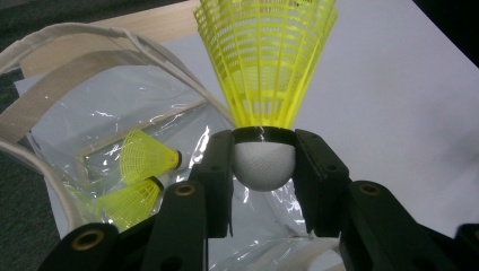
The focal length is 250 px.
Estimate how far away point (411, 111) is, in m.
0.451
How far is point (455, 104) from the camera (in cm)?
47.2
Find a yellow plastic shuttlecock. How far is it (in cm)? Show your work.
Position in the image: (148, 158)
Edges: (143, 133), (156, 175)
Size in pixels = sqrt((156 - 143)^2 + (175 - 133)^2) = 44 px
Physical size ≈ 5.5 cm
Distance from the camera = focal length * physical size / size in pixels = 250 * 5.5 / 44 = 31.2 cm
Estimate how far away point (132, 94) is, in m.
0.374
